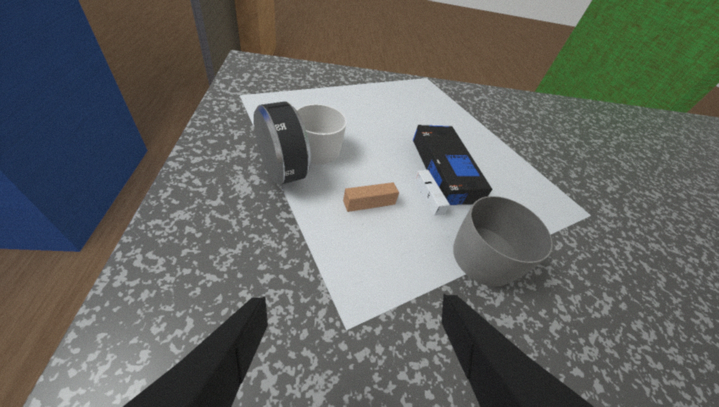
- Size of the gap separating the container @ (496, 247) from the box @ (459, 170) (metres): 0.036
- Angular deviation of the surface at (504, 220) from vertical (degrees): 4
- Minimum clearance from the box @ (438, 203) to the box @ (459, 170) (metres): 0.004
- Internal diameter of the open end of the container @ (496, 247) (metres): 0.075
